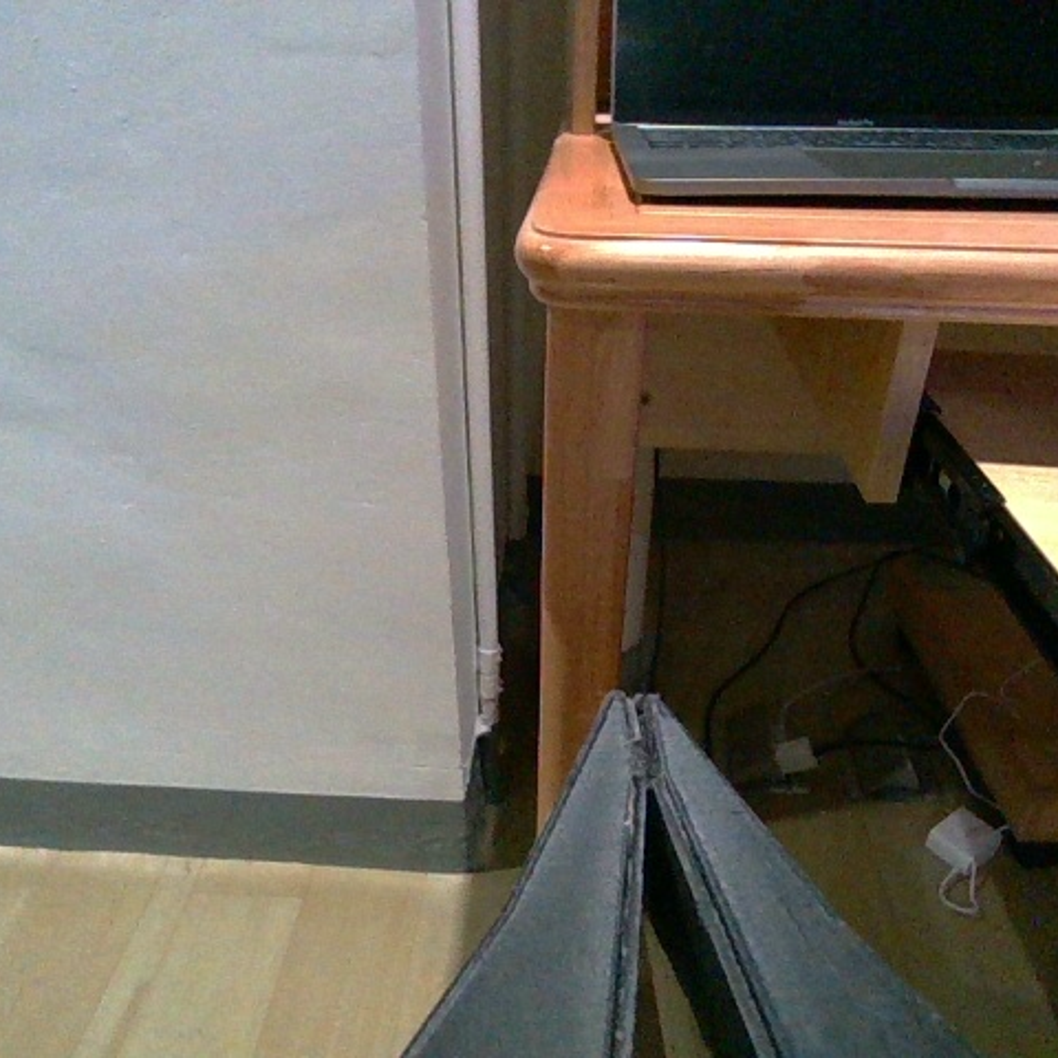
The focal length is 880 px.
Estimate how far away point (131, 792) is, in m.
0.921
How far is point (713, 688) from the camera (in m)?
1.235
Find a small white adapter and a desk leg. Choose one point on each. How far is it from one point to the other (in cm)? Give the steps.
Small white adapter: pixel (964, 843), depth: about 97.2 cm
Desk leg: pixel (591, 347), depth: about 33.4 cm
Difference across the image: about 60.5 cm
Depth difference = 97.2 - 33.4 = 63.8 cm
Straight-line distance = sqrt(difference across the image^2 + depth difference^2) = sqrt(60.5^2 + 63.8^2) = 87.9 cm
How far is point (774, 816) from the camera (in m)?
1.035
